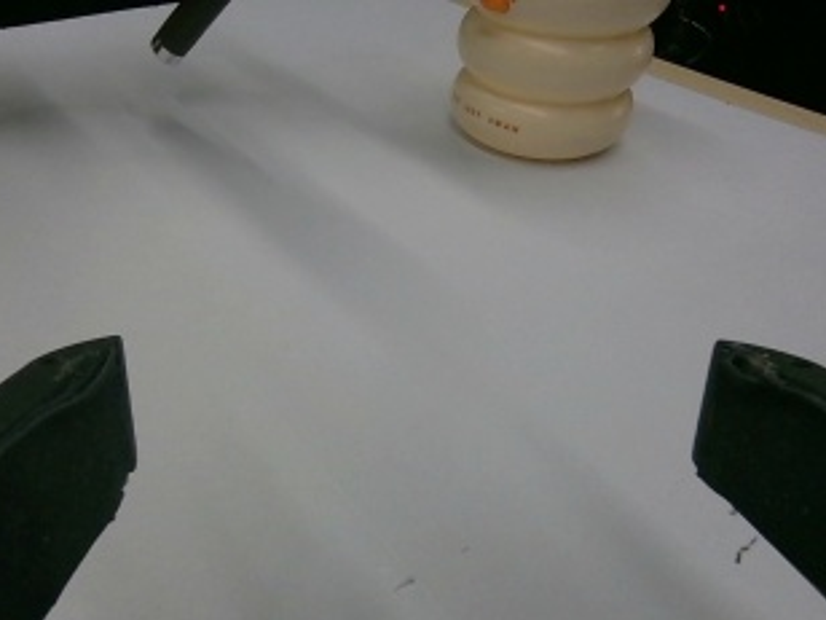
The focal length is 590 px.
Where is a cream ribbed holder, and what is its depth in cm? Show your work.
Location: (556, 55)
Endpoints: (457, 80), (634, 80)
Apparent span = 634 − 457 = 177 px
Actual span ≈ 9.1 cm
Depth = focal length × actual span / apparent span = 590 × 9.1 / 177 = 30.3 cm
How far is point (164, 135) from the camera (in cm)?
34.1
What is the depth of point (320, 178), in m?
0.306
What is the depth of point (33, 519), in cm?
6.4
